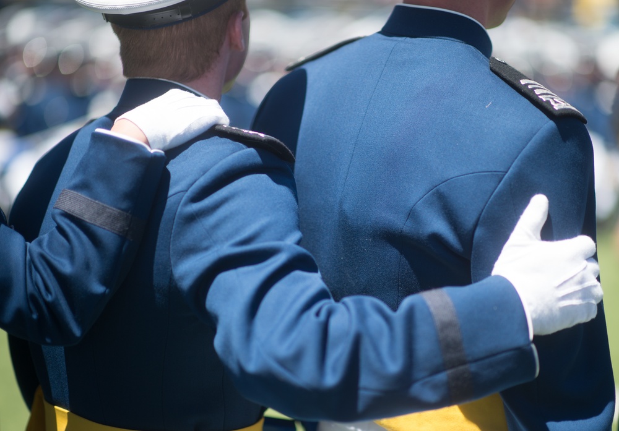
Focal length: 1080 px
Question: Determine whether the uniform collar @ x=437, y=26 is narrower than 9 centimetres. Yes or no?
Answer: Yes

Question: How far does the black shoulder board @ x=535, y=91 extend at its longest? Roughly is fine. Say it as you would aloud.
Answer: Fifteen centimetres

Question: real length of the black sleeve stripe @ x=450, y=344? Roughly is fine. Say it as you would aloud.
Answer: Thirteen centimetres

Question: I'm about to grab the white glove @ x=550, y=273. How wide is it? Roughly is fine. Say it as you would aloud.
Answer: Ten centimetres

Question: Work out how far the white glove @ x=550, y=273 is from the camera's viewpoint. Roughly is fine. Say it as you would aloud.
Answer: One hundred twenty-five centimetres

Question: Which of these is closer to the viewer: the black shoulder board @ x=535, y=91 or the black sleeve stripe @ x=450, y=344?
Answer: The black sleeve stripe

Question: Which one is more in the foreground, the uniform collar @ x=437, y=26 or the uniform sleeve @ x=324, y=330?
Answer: The uniform sleeve

